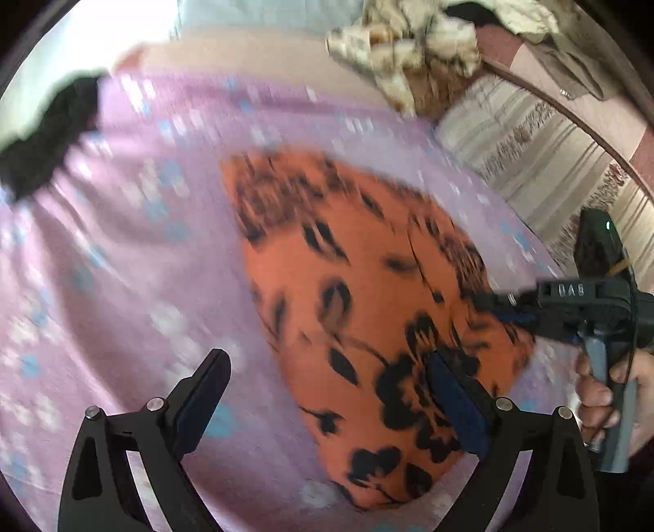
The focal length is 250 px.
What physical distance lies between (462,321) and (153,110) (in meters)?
0.55

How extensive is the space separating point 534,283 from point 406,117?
19.83 inches

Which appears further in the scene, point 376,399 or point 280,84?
point 280,84

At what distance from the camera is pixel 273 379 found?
5.60 inches

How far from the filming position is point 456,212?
12.70 inches

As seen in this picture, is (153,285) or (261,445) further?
(153,285)

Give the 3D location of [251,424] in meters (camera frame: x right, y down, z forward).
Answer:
(-0.042, 0.081, 0.121)

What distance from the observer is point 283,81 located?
1.198ft

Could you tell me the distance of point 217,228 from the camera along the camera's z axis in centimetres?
20.1

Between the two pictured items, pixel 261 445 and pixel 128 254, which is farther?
pixel 128 254

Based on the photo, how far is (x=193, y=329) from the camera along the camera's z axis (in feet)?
0.48

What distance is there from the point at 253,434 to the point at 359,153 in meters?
0.39

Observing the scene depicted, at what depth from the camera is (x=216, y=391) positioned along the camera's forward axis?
92mm

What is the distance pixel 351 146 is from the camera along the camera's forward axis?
14.64 inches

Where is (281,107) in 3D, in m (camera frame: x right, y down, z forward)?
(-0.086, -0.331, 0.389)

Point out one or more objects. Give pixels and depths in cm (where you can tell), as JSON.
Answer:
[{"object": "striped pillow", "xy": [531, 164]}, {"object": "purple flowered bedsheet", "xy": [123, 254], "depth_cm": 15.8}, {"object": "crumpled beige patterned cloth", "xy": [405, 53]}, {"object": "black garment", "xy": [45, 135]}]

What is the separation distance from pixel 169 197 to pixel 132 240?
0.07m

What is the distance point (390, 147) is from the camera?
0.41 meters
